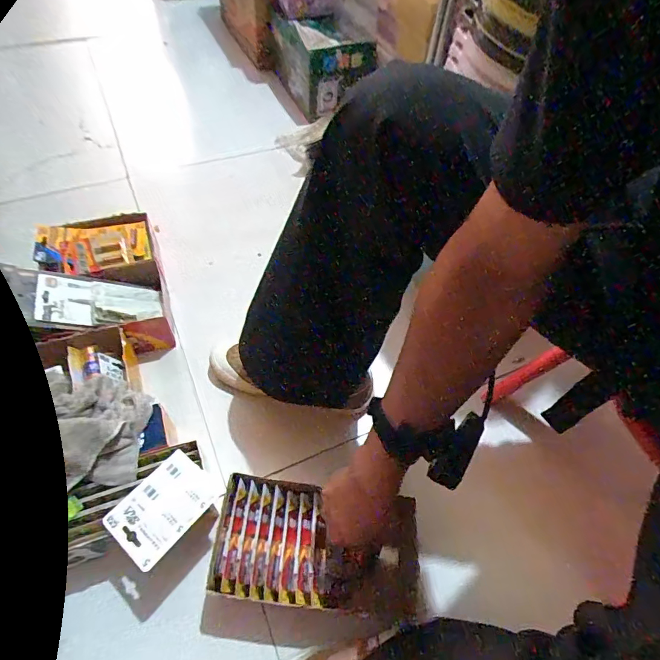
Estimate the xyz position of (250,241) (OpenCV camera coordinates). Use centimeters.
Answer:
(-17.1, -19.0, 91.8)

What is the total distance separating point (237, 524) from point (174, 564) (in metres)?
0.122

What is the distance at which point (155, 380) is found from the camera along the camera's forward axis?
2.448 feet

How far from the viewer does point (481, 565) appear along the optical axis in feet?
1.987

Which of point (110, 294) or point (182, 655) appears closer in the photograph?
point (182, 655)

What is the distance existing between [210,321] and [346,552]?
0.480 meters

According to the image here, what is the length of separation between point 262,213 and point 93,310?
0.520 metres

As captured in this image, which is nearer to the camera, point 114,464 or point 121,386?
point 114,464

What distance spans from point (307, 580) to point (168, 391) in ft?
1.303

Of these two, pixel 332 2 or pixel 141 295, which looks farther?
pixel 332 2

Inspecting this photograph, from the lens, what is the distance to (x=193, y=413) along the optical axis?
759 millimetres

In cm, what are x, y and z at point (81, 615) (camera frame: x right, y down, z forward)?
(-31.0, 35.7, 53.3)

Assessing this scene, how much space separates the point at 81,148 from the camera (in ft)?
3.477

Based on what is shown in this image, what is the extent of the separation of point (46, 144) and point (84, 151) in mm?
81

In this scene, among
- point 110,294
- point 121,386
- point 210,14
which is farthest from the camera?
point 210,14

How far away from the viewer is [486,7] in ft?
1.666

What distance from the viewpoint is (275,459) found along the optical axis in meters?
0.666

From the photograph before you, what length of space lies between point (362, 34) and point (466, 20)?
66.7 cm

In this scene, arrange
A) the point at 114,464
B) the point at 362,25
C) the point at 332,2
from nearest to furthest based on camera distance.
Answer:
the point at 114,464 → the point at 362,25 → the point at 332,2

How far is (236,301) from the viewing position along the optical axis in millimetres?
858

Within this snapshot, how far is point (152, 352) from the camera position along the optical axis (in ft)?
2.466

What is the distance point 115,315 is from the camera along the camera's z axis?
2.256ft

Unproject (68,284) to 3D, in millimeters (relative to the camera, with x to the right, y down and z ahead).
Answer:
(-424, -73, 693)
